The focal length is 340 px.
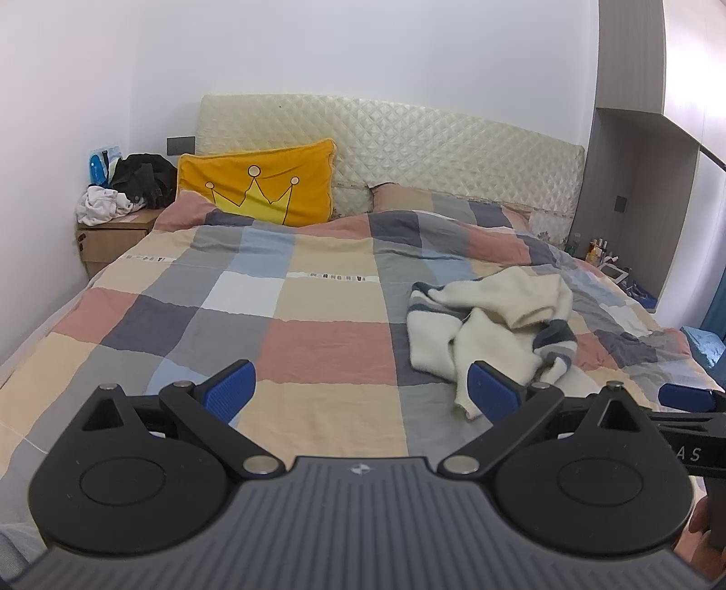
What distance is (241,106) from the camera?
1.19 m

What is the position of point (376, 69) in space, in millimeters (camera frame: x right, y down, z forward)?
(75, -912, 1218)

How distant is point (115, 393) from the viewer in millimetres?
77

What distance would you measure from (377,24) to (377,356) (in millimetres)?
1340

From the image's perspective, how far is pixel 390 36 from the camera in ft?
3.77

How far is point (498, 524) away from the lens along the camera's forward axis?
0.04 meters

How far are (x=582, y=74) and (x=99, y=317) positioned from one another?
2076mm

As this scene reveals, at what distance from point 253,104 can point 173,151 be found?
475 mm

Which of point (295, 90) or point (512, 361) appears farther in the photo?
point (295, 90)

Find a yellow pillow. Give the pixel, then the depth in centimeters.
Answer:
[259,189], 117.7 centimeters

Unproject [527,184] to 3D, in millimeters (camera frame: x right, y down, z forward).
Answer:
(748, -457, 1336)

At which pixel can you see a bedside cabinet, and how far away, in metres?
(109, 236), 1.057 metres

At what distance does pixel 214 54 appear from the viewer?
3.794 ft

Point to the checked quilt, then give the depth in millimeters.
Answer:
(295,327), 660 millimeters

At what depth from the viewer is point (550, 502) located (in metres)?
0.04

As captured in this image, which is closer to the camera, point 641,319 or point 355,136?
point 641,319

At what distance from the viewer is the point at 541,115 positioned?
4.194 ft

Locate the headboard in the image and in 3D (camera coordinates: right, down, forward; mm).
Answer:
(409, 136), at (202, -605, 1268)

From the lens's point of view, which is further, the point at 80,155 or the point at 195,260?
the point at 80,155

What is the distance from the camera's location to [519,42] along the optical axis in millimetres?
1121

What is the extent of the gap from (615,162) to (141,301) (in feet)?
6.66
